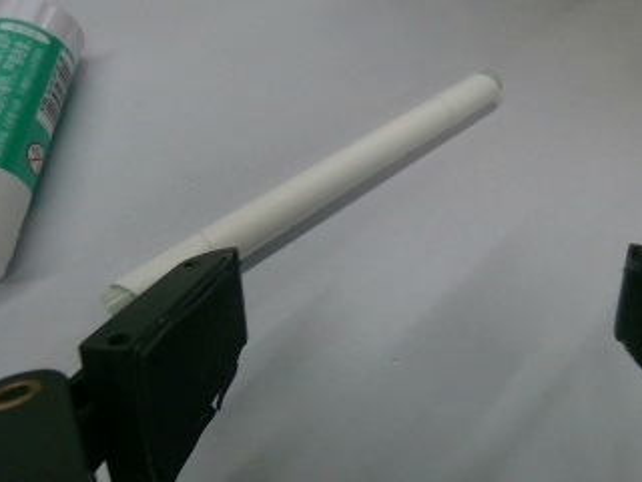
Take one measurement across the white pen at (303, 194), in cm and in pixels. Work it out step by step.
Actual span ≈ 1.2 cm
Opposite edges: (294, 178), (314, 212)
Span in pixels = √((314 - 294)² + (212 - 178)²) = 39 px
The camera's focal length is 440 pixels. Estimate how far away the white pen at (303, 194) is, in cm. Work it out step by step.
Depth = focal length · actual span / span in pixels = 440 · 1.2 / 39 = 13.5 cm
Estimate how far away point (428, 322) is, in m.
0.124
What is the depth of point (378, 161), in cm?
14.2
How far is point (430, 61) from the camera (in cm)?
17.9
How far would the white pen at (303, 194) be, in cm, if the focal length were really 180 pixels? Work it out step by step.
Depth = focal length · actual span / span in pixels = 180 · 1.2 / 39 = 5.5 cm
